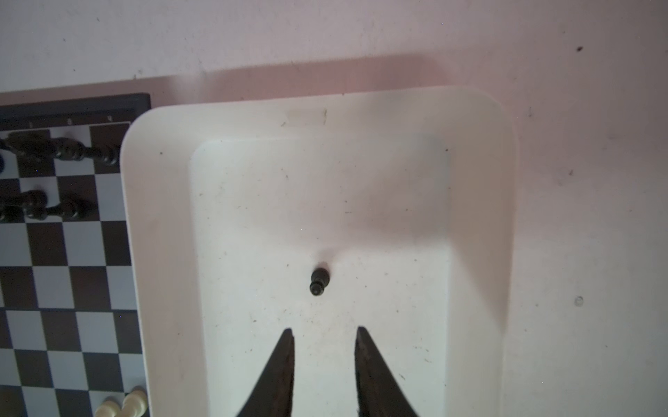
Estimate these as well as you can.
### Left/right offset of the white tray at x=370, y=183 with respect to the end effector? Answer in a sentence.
Centering the tool tip on the white tray at x=370, y=183 calls for a sideways translation of 1.2 in to the right.

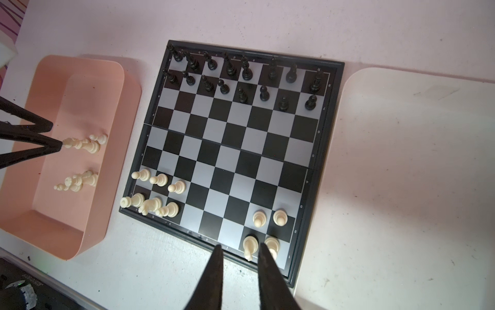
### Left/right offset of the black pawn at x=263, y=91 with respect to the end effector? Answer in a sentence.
Centering the tool tip on the black pawn at x=263, y=91 calls for a sideways translation of 1.3 in to the right.

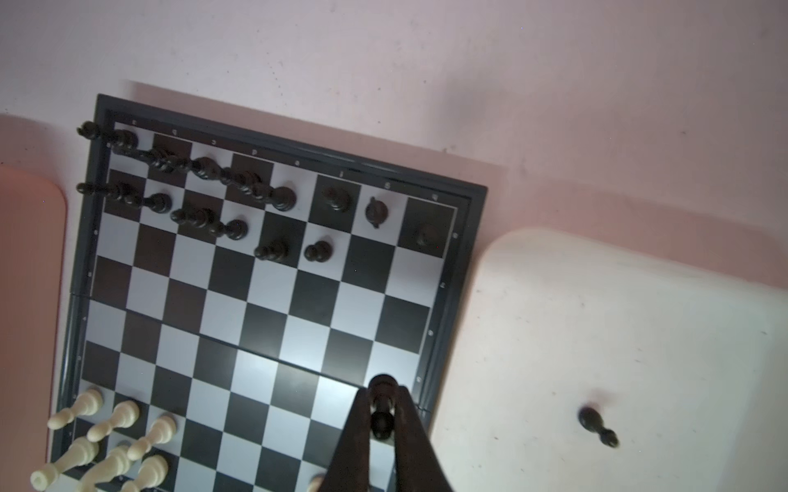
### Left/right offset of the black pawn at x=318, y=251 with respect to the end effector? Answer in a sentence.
Centering the tool tip on the black pawn at x=318, y=251 calls for a sideways translation of 1.3 in to the left.

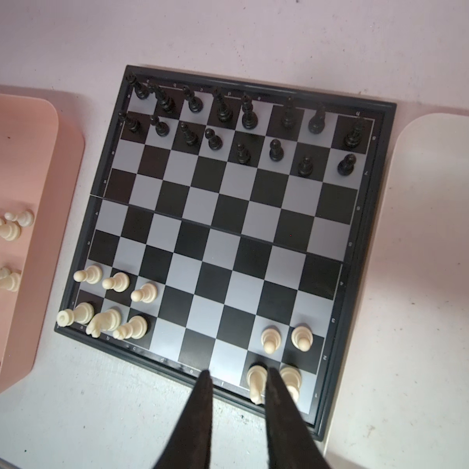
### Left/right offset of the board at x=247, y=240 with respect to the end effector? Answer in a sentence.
Centering the tool tip on the board at x=247, y=240 calls for a sideways translation of 0.5 in to the right.

